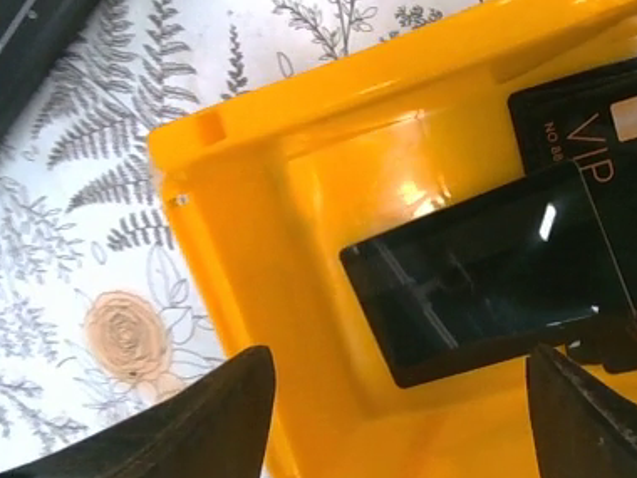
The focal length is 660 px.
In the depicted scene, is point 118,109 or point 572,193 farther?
point 118,109

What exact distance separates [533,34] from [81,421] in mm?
256

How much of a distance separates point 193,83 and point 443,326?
12.1cm

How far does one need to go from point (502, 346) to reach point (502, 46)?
114 mm

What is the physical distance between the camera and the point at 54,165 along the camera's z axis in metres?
0.27

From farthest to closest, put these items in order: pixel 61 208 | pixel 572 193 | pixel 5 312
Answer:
pixel 5 312 → pixel 61 208 → pixel 572 193

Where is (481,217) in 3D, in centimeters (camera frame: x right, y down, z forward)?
(5.1, -0.7, 20.1)

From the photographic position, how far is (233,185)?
206 mm

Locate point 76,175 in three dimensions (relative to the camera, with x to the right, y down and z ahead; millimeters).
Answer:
(-92, -24, 268)

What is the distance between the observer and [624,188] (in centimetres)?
18.2

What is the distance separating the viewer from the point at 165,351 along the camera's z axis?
270mm

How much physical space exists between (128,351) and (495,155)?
169 mm

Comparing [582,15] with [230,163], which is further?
[230,163]

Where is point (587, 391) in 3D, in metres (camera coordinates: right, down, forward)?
(0.046, 0.026, 0.107)

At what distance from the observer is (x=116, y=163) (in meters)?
0.26

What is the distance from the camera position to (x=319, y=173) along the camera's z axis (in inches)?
8.87

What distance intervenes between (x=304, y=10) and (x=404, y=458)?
14.7 centimetres

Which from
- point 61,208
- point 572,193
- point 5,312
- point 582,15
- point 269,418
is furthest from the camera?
point 5,312

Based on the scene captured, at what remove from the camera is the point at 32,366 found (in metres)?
0.30

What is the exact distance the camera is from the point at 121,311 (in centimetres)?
27.4

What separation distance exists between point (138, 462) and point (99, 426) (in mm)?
227

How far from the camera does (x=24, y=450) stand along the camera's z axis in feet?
1.03
